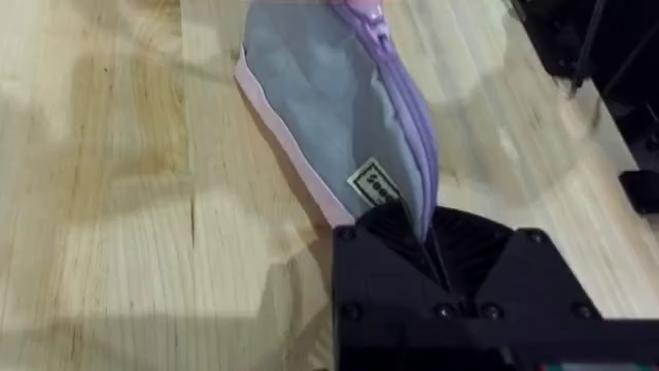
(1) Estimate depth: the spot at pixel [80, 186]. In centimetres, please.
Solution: 22.4 centimetres
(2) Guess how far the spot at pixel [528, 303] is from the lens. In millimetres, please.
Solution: 123 millimetres
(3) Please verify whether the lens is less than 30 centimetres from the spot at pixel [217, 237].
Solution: yes
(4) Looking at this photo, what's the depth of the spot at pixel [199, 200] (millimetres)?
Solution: 241 millimetres
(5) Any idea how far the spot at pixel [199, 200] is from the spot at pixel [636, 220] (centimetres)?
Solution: 40.2 centimetres
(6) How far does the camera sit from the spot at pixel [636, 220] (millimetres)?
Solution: 363 millimetres
